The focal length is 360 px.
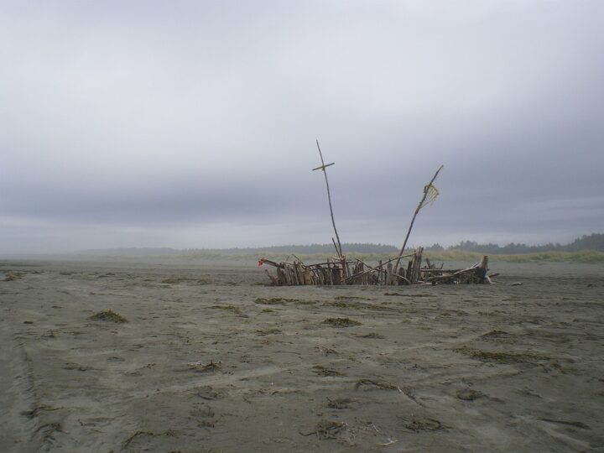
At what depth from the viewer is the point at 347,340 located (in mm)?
5680

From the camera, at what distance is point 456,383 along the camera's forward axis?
3.88 metres

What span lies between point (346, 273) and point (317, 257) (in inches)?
1625

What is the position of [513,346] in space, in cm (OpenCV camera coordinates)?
(316, 179, 539)

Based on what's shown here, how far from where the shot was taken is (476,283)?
54.3 feet

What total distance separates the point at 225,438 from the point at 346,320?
4.67 m

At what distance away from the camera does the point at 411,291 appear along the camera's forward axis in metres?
14.0

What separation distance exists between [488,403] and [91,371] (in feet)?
13.6

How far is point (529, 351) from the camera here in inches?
203

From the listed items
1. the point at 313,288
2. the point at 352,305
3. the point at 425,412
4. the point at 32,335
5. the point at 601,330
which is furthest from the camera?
the point at 313,288

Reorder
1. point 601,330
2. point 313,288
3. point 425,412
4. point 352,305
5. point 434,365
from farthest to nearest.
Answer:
point 313,288 > point 352,305 > point 601,330 > point 434,365 > point 425,412

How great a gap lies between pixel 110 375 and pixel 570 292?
572 inches

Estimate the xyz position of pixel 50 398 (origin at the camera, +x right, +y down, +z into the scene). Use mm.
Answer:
(-2256, 1540, 3244)

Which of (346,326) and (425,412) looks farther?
(346,326)

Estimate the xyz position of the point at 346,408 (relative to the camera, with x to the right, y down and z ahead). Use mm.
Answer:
(395, 1628, 3238)

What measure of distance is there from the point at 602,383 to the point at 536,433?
180cm

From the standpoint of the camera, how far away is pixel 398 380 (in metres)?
3.93

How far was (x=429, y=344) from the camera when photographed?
5.47 metres

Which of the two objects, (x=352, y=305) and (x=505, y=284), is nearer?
(x=352, y=305)

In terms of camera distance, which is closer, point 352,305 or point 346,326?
point 346,326

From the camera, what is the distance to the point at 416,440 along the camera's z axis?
271 centimetres

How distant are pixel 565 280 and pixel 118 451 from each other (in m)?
20.7

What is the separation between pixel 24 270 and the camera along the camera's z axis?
22.4 meters
